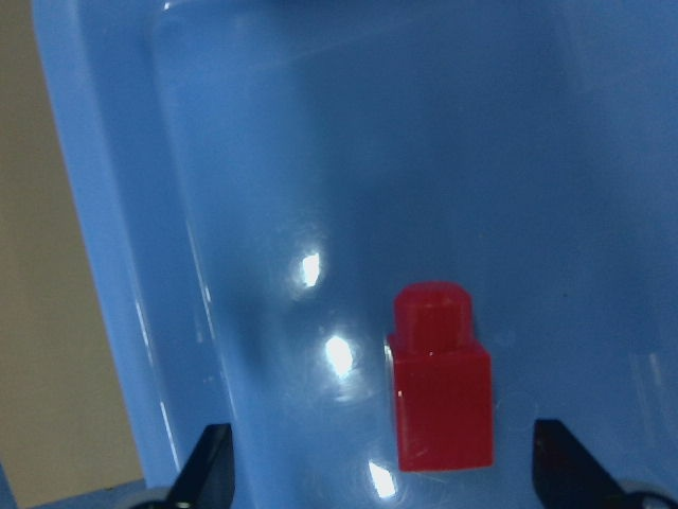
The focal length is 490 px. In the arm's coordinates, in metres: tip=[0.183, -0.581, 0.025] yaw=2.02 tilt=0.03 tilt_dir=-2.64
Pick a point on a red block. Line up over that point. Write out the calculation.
Red block: pixel (441, 365)
Where the gripper would land: (374, 398)
Offset right in the image ≈ 0.020 m
Offset up in the image ≈ 0.021 m
Image right, in the arm's axes = (cos(yaw), sin(yaw)) = (cos(2.02), sin(2.02)) = (-0.434, 0.901)
Image up, in the arm's axes = (-sin(yaw), cos(yaw)) = (-0.901, -0.434)
Move = offset right · image right + offset up · image up = 0.020 · (-0.434, 0.901) + 0.021 · (-0.901, -0.434) = (-0.028, 0.009) m
Target = tip + move = (0.183, -0.581) + (-0.028, 0.009) = (0.155, -0.572) m
Length of the move = √((-0.028)² + 0.009²) = 0.029 m
Lined up before moving (within 0.02 m)? 0.029 ≥ 0.02, so no
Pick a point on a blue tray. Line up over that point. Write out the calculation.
Blue tray: pixel (281, 163)
Where the gripper would land: (374, 398)
Offset right in the image ≈ -0.033 m
Offset up in the image ≈ 0.089 m
Image right, in the arm's axes = (cos(yaw), sin(yaw)) = (cos(2.02), sin(2.02)) = (-0.434, 0.901)
Image up, in the arm's axes = (-sin(yaw), cos(yaw)) = (-0.901, -0.434)
Move = offset right · image right + offset up · image up = -0.033 · (-0.434, 0.901) + 0.089 · (-0.901, -0.434) = (-0.066, -0.068) m
Target = tip + move = (0.183, -0.581) + (-0.066, -0.068) = (0.117, -0.649) m
Length of the move = √((-0.066)² + (-0.068)²) = 0.095 m
Lined up before moving (within 0.02 m)? 0.095 ≥ 0.02, so no
